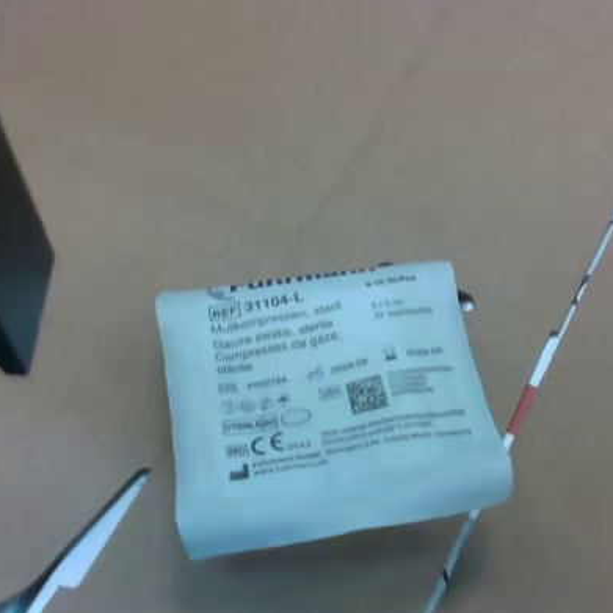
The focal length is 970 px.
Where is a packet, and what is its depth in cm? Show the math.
Position in the image: (331, 406)
Edge pixels: (173, 427), (481, 390)
Size in the image = √((481 - 173)² + (427 - 390)²) = 310 px
Actual size ≈ 6.9 cm
Depth = focal length × actual size / size in the image = 970 × 6.9 / 310 = 21.6 cm
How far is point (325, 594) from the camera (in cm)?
22.1
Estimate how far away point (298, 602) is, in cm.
22.1
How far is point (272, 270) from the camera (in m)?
0.26
